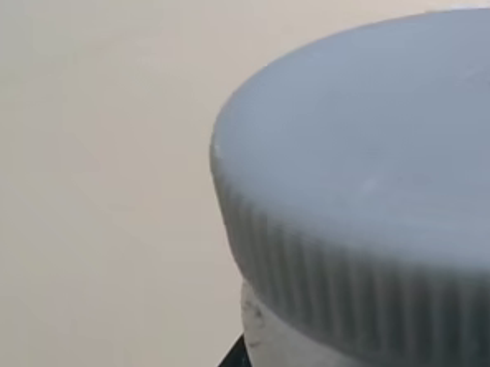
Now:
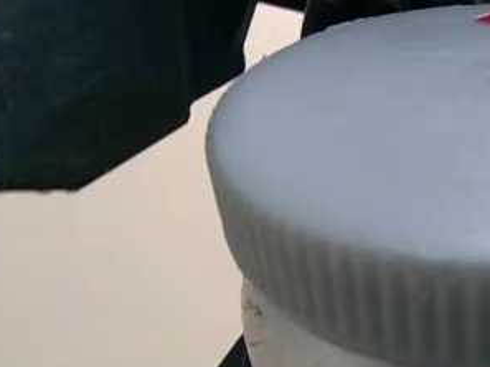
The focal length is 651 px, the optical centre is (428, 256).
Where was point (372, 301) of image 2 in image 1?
on the gripper
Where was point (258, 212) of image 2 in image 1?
on the gripper
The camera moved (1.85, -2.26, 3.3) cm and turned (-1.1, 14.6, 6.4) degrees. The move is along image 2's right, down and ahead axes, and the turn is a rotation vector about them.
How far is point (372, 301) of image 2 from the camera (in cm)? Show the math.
In image 1: it moves with the camera, so can't triangulate
Depth by eye ≈ 5.7 cm
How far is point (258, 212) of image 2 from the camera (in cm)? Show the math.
In image 1: it moves with the camera, so can't triangulate
Depth by eye ≈ 6.0 cm
